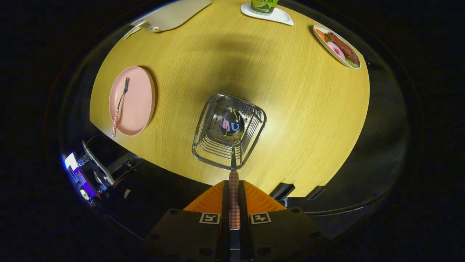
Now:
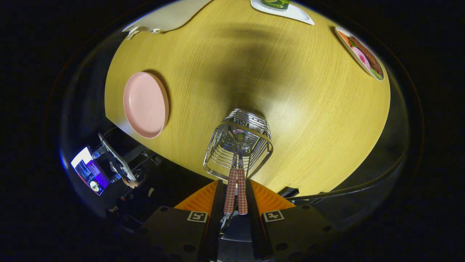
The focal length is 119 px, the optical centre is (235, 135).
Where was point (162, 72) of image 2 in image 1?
[153, 68]
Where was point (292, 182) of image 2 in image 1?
[286, 177]
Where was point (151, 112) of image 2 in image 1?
[136, 108]
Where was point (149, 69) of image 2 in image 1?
[141, 65]
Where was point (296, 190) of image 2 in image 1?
[291, 185]
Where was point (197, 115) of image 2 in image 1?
[183, 107]
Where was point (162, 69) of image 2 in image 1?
[153, 66]
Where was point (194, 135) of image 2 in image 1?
[179, 129]
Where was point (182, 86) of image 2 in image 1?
[171, 79]
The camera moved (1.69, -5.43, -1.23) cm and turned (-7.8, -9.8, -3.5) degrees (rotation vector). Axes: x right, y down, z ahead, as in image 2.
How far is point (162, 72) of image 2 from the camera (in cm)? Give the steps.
In image 1: (153, 68)
Lens distortion: too large to triangulate
Estimated depth ≈ 20.3 cm
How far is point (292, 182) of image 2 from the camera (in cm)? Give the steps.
In image 1: (286, 177)
Lens distortion: too large to triangulate
Estimated depth ≈ 28.4 cm
